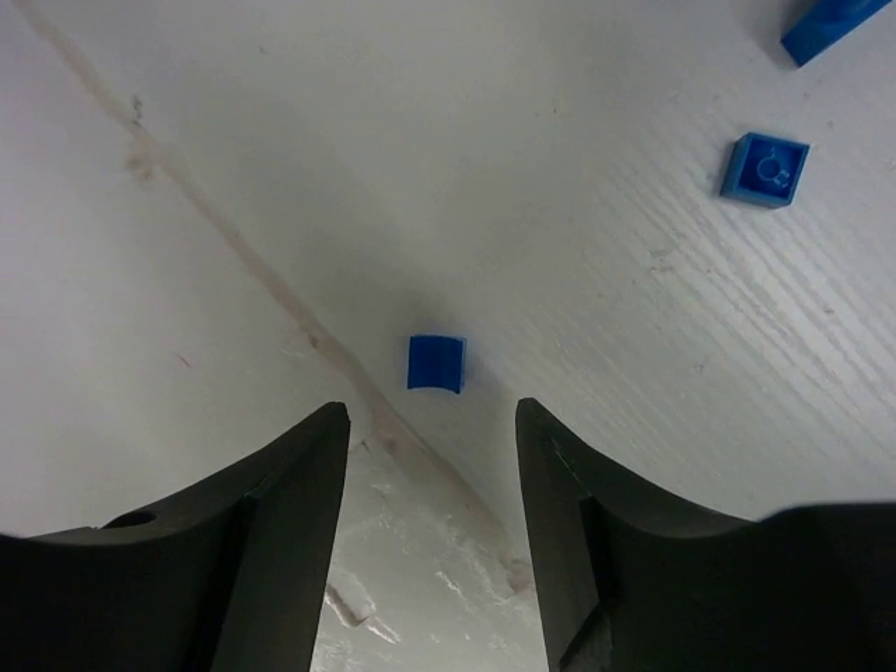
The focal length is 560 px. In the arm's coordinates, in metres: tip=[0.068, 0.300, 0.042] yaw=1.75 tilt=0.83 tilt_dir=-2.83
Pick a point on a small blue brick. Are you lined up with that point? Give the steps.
Small blue brick: pixel (434, 356)
Going straight down, the gripper lands at: (444, 399)
Gap right in the picture ≈ -0.002 m
Gap up in the picture ≈ 0.014 m
Picture right, in the arm's axes = (cos(yaw), sin(yaw)) = (cos(1.75), sin(1.75)) = (-0.178, 0.984)
Picture up, in the arm's axes = (-sin(yaw), cos(yaw)) = (-0.984, -0.178)
Move = gap right × picture right + gap up × picture up = -0.002 × (-0.178, 0.984) + 0.014 × (-0.984, -0.178) = (-0.013, -0.004) m
Goal = tip + move = (0.068, 0.300) + (-0.013, -0.004) = (0.055, 0.296) m
Distance to move = √((-0.013)² + (-0.004)²) = 0.014 m
Lined up (within 0.02 m)? 0.014 < 0.02, so yes
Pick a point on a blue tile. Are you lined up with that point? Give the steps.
Blue tile: pixel (763, 174)
Going straight down, the gripper lands at: (444, 399)
Gap right in the picture ≈ 0.089 m
Gap up in the picture ≈ 0.062 m
Picture right, in the arm's axes = (cos(yaw), sin(yaw)) = (cos(1.75), sin(1.75)) = (-0.178, 0.984)
Picture up, in the arm's axes = (-sin(yaw), cos(yaw)) = (-0.984, -0.178)
Move = gap right × picture right + gap up × picture up = 0.089 × (-0.178, 0.984) + 0.062 × (-0.984, -0.178) = (-0.077, 0.077) m
Goal = tip + move = (0.068, 0.300) + (-0.077, 0.077) = (-0.009, 0.377) m
Distance to move = √((-0.077)² + 0.077²) = 0.109 m
Lined up (within 0.02 m)? 0.109 ≥ 0.02, so no
